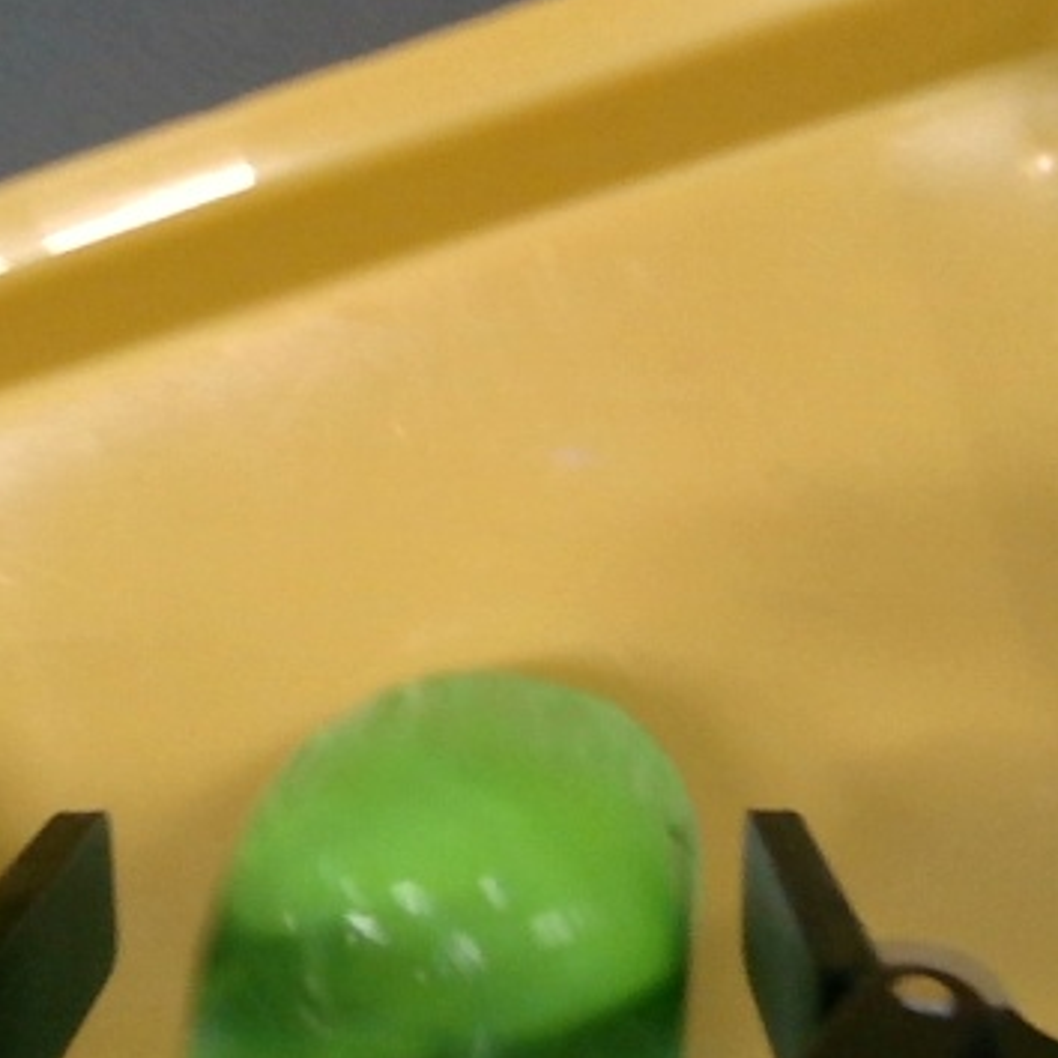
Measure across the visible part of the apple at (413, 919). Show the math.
Actual span ~ 6.0 cm
Opposite edges: (213, 919), (694, 919)
Span in pixels = 694 - 213 = 481 px
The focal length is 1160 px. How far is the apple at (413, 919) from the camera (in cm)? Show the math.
Distance from the camera = focal length * actual span / span in pixels = 1160 * 6.0 / 481 = 14.5 cm
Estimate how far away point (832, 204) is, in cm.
18.8
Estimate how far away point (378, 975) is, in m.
0.13
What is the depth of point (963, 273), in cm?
18.6
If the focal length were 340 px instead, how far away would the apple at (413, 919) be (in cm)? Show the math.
Distance from the camera = focal length * actual span / span in pixels = 340 * 6.0 / 481 = 4.2 cm
